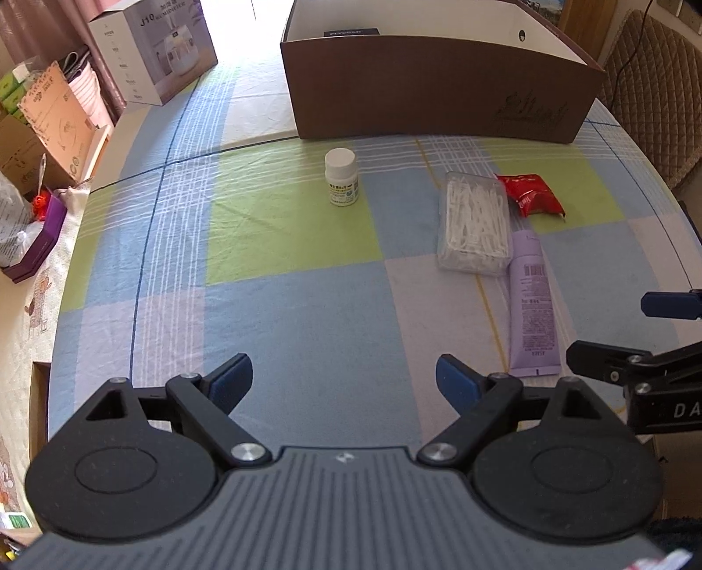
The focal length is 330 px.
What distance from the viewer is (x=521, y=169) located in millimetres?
301

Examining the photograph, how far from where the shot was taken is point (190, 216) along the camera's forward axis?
0.29 metres

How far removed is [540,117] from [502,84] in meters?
0.07

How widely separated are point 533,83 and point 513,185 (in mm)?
124

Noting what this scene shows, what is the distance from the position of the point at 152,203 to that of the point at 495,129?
391 millimetres

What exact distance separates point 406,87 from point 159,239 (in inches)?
11.12

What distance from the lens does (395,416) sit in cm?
20.4

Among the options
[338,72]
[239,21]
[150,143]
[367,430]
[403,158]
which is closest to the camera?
[367,430]

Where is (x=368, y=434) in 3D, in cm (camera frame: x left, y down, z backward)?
(-1.6, 10.4, -20.0)

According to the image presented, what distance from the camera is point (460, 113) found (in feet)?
0.98

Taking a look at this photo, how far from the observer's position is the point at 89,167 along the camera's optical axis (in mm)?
878

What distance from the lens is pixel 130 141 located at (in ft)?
1.21

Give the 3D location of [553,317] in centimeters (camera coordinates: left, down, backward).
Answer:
(-15.9, 2.9, -21.0)

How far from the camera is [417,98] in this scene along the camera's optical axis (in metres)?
0.28

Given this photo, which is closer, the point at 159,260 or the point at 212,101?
the point at 159,260

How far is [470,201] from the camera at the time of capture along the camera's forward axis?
9.81 inches

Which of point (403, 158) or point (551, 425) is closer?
point (551, 425)

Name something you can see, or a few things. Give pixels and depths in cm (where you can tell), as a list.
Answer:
- purple tube [532, 301]: 21.2 cm
- red snack packet [532, 200]: 25.0 cm
- white pill bottle [341, 176]: 25.8 cm
- brown cardboard box [438, 105]: 29.1 cm
- quilted chair [653, 87]
- white appliance carton [153, 48]: 32.0 cm
